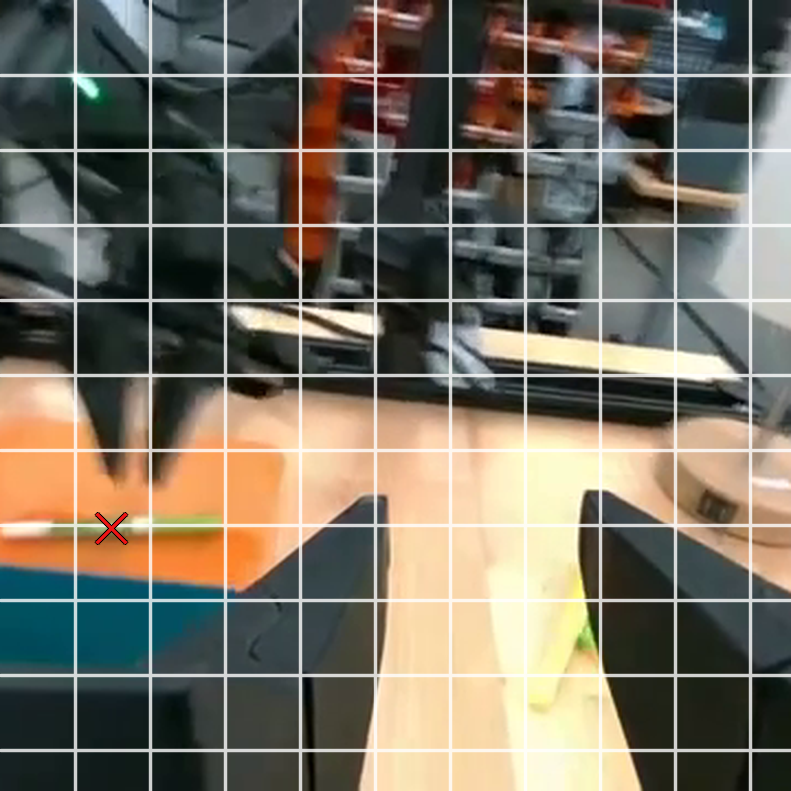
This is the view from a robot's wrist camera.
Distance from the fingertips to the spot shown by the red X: 39.6 cm.
